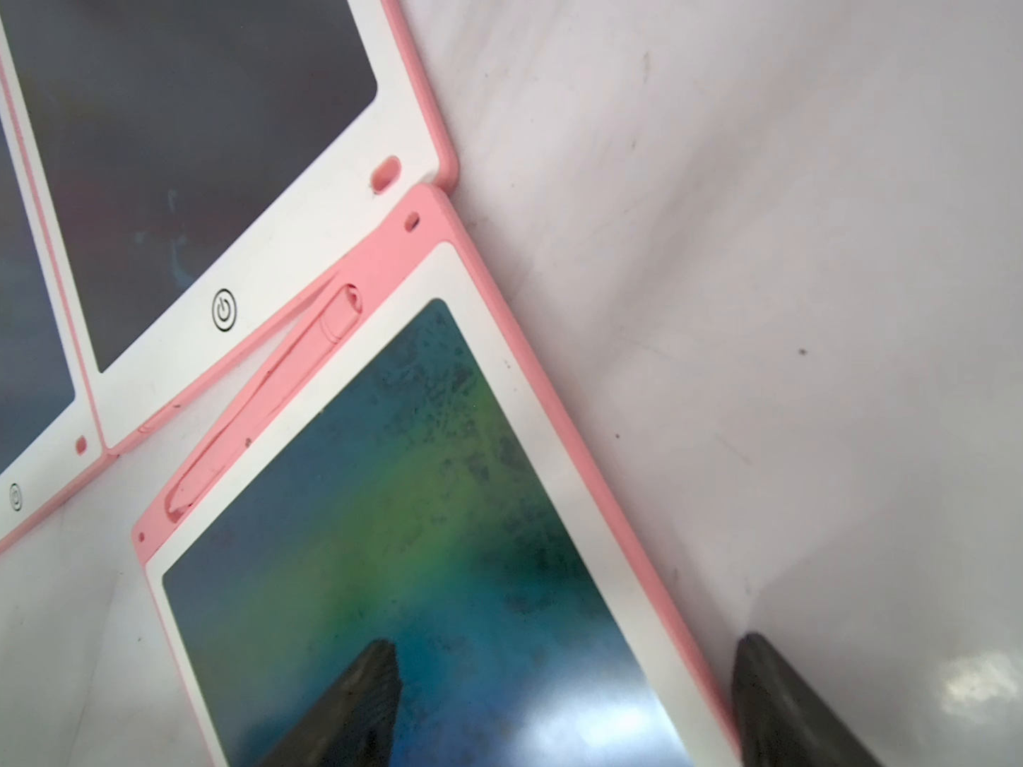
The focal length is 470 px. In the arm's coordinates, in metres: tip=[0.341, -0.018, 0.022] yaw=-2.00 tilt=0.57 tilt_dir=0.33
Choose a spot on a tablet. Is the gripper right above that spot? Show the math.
Tablet: at (389, 498)
Where the gripper would land: (589, 646)
Error right in the image ≈ -0.059 m
Error up in the image ≈ 0.025 m
Image right, in the arm's axes = (cos(yaw), sin(yaw)) = (cos(-2.00), sin(-2.00)) = (-0.416, -0.909)
Image up, in the arm's axes = (-sin(yaw), cos(yaw)) = (0.909, -0.416)
Move = error right × image right + error up × image up = -0.059 × (-0.416, -0.909) + 0.025 × (0.909, -0.416) = (0.047, 0.043) m
New position = tip + move = (0.341, -0.018) + (0.047, 0.043) = (0.388, 0.025) m
Length of the move = √(0.047² + 0.043²) = 0.064 m
Lined up (within 0.02 m)? 0.064 ≥ 0.02, so no
